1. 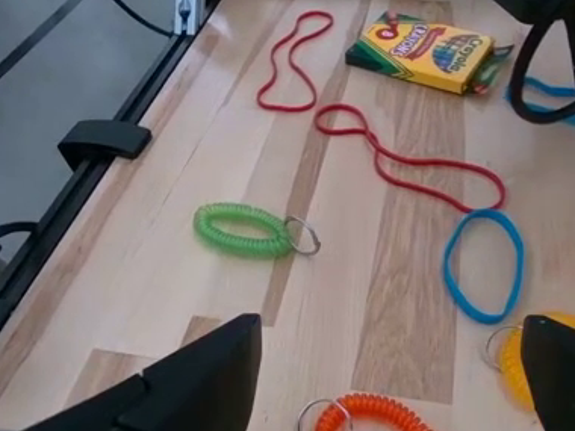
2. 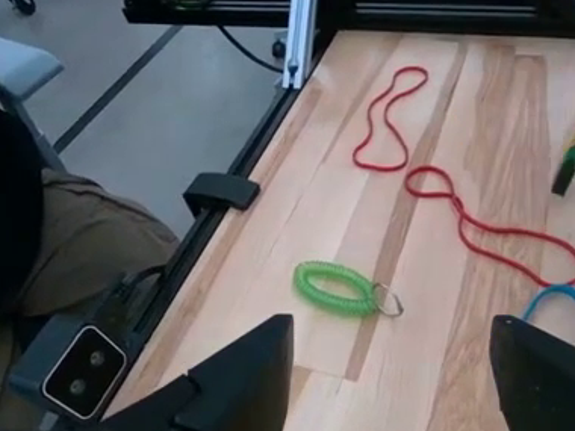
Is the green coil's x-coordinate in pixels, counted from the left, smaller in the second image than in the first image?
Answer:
no
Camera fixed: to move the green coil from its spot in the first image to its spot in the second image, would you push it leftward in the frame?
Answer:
no
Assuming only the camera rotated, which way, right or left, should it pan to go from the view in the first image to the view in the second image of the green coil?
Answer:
left
